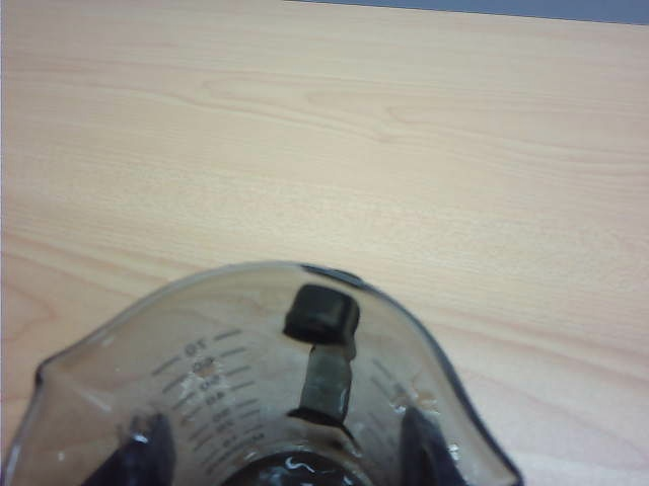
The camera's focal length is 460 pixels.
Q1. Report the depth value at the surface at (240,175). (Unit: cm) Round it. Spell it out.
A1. twenty-one centimetres

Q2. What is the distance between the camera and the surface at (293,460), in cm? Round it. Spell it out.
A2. eleven centimetres

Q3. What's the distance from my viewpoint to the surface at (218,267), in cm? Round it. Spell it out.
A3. seventeen centimetres

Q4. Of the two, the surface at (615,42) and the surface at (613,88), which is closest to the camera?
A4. the surface at (613,88)

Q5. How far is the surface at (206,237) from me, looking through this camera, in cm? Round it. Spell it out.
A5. eighteen centimetres

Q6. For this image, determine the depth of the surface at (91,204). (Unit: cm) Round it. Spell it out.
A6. twenty centimetres

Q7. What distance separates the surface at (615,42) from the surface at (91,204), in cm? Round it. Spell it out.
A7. thirty-seven centimetres

